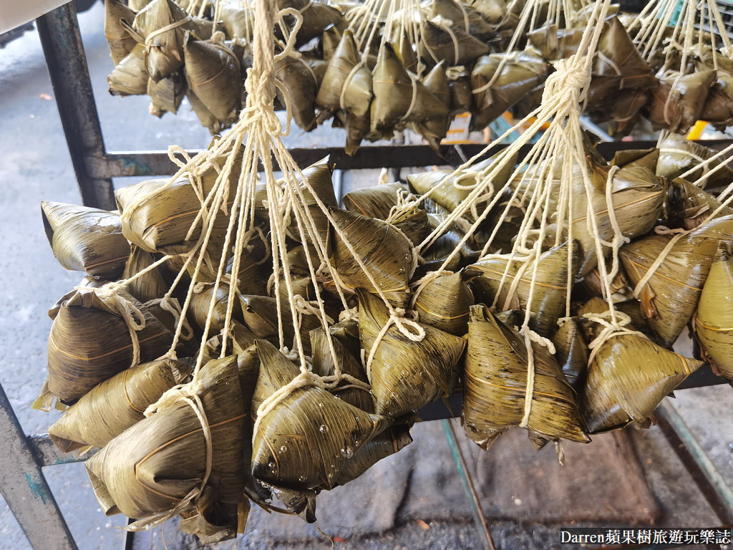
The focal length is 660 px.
### how wide would u say the bamboo leaf wrapped dumpling @ 181,455 is
(in centimeters) Number only.
7.5

### How far does the camera sit from the bamboo leaf wrapped dumpling @ 181,455? (in centimeters) Number only.
34.5

